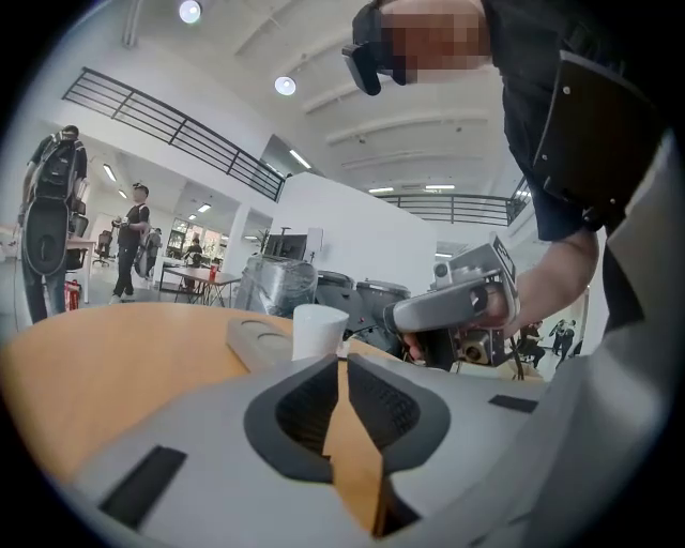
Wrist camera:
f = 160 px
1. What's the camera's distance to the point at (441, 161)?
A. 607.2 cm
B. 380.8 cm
A
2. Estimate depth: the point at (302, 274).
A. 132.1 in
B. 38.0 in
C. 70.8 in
C
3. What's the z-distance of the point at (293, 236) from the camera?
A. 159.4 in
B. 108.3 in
A
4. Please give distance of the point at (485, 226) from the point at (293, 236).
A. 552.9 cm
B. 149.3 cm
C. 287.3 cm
A
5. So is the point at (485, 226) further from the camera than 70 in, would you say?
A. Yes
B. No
A
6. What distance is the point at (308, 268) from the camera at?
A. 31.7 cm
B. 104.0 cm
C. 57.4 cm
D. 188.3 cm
D
